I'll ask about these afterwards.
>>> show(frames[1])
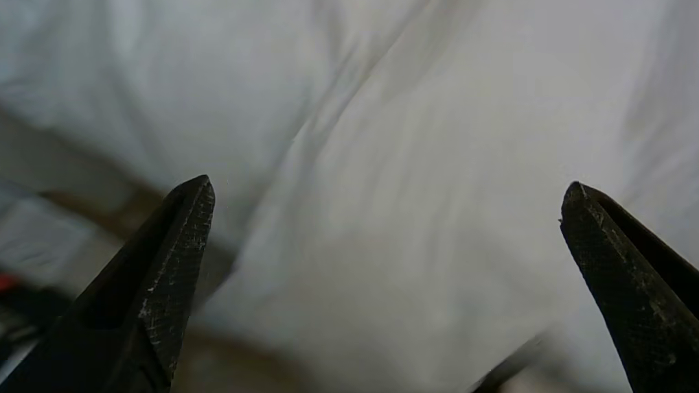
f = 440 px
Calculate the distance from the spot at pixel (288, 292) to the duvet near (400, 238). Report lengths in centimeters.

13.0 cm

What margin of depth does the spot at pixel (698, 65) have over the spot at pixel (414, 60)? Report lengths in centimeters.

17.0 cm

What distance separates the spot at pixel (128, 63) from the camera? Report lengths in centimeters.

42.9 cm

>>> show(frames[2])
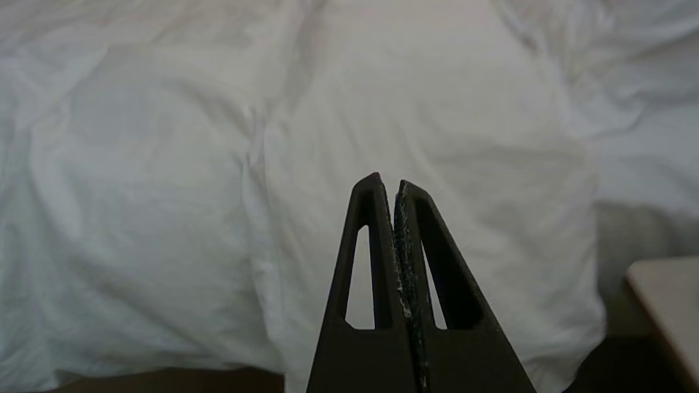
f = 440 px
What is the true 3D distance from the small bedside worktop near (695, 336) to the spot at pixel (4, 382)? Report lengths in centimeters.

71.9 cm

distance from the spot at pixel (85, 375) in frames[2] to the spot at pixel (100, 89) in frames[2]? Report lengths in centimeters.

34.5 cm

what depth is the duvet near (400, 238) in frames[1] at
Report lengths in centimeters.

42.1 cm

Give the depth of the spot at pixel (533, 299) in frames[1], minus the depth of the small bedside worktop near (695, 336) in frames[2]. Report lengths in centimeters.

7.9 cm

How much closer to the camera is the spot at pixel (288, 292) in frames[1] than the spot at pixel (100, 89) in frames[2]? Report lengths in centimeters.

10.2 cm

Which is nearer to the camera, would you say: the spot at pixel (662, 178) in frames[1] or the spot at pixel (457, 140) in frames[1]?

the spot at pixel (457, 140) in frames[1]

